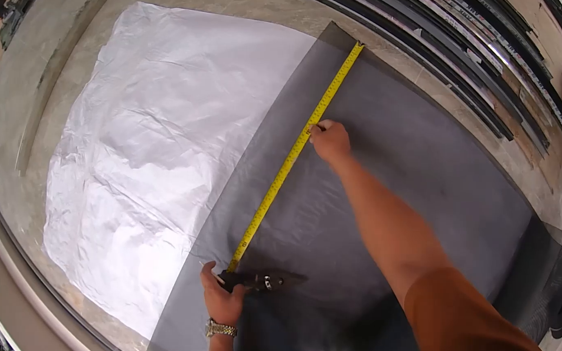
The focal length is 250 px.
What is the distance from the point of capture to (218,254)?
643 mm

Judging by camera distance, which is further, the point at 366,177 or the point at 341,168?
the point at 341,168

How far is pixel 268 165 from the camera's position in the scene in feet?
2.028

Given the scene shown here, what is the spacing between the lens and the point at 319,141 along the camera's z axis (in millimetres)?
506

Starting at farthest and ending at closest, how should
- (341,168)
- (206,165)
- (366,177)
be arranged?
(206,165) → (341,168) → (366,177)

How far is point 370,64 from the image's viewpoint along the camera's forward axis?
2.064ft

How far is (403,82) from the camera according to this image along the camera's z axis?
2.048 ft

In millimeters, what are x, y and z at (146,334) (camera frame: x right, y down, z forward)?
(-470, 527, 634)

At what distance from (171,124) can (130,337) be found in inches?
29.71

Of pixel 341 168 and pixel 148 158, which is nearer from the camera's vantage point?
pixel 341 168

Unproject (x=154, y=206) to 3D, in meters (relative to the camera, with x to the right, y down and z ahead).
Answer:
(-0.352, 0.079, 0.631)

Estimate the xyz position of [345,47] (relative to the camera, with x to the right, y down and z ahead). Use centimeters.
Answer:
(18.0, -37.3, 64.1)

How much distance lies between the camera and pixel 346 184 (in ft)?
1.444

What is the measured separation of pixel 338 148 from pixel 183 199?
40.9 centimetres

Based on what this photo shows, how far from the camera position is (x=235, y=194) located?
2.051ft

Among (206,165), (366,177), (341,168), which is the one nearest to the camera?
(366,177)

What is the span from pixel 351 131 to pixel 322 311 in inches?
19.84

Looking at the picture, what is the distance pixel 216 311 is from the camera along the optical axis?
44.7cm

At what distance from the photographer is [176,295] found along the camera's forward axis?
62.2 cm

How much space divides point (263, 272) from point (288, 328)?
6.86 inches

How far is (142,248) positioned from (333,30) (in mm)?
825

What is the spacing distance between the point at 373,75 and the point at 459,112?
1.007 ft

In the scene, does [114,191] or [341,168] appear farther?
[114,191]
